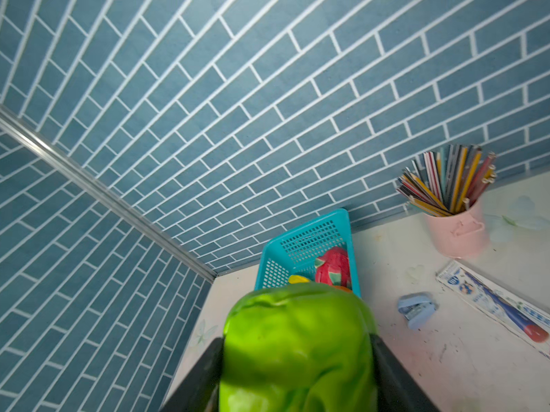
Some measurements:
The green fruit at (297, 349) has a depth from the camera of 7.2 cm.
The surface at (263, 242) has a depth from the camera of 81.4 cm.
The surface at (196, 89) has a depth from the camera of 52.2 cm.
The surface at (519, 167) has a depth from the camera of 46.8 cm.
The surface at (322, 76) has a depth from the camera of 45.1 cm.
